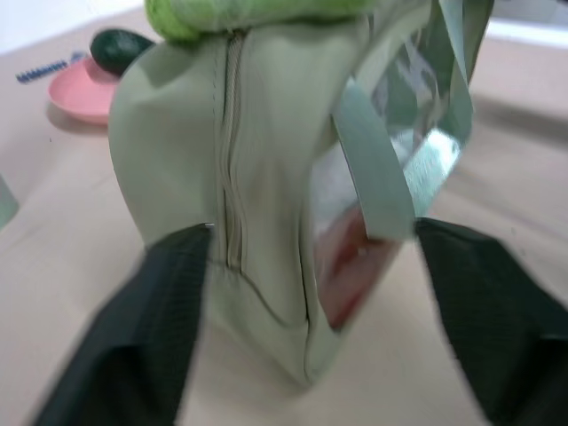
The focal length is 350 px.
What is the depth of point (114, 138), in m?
0.128
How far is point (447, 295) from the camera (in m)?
0.083
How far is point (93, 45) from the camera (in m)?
0.411
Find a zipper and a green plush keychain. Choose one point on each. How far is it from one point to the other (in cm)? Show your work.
Zipper: at (232, 117), depth ≈ 11.0 cm
Green plush keychain: at (180, 19), depth ≈ 11.0 cm
Offset in the image plane ≈ 3.5 cm
Depth offset = 11.0 − 11.0 = 0.0 cm
Total distance = √(offset in the image plane² + depth offset²) = √(3.5² + 0.0²) = 3.5 cm
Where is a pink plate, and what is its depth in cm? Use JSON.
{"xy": [82, 90], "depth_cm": 41.9}
